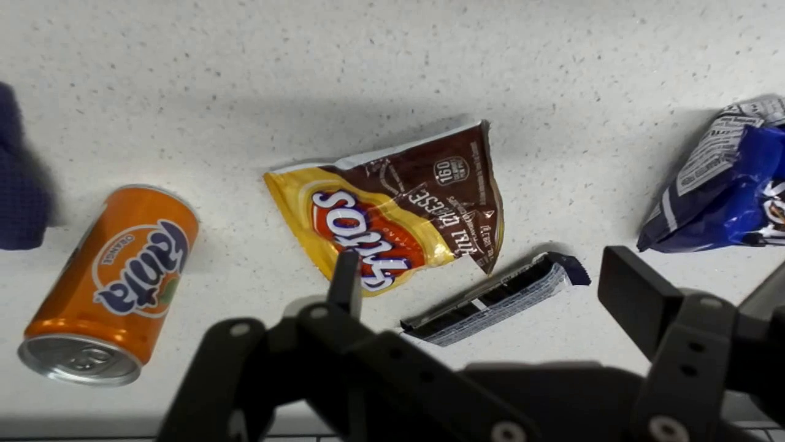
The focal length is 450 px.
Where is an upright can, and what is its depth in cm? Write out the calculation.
Pixel: (119, 277)
Opposite edges: (68, 260), (164, 320)
Size in the image = √((164 - 68)² + (320 - 260)²) = 113 px
Actual size ≈ 5.7 cm
Distance = focal length · actual size / size in the image = 450 · 5.7 / 113 = 22.7 cm
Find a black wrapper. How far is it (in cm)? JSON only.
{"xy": [496, 300], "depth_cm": 34.4}
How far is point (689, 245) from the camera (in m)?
0.272
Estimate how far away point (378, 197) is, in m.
0.263
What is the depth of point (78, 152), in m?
0.257
